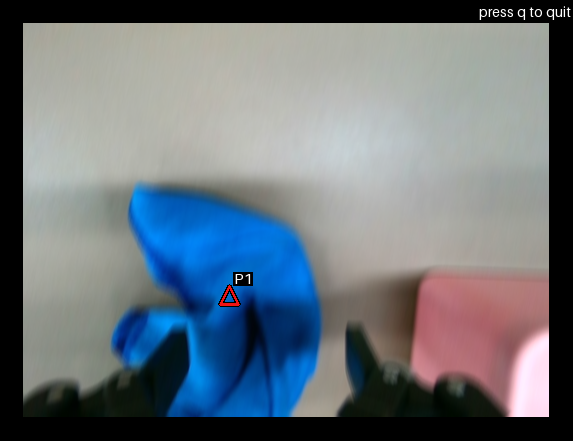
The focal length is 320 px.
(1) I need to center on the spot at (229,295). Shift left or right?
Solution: Hmm, left.
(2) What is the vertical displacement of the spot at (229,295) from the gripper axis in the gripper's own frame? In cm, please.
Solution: 1.8 cm up.
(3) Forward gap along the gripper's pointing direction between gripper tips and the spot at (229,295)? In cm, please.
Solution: 1.2 cm or so.
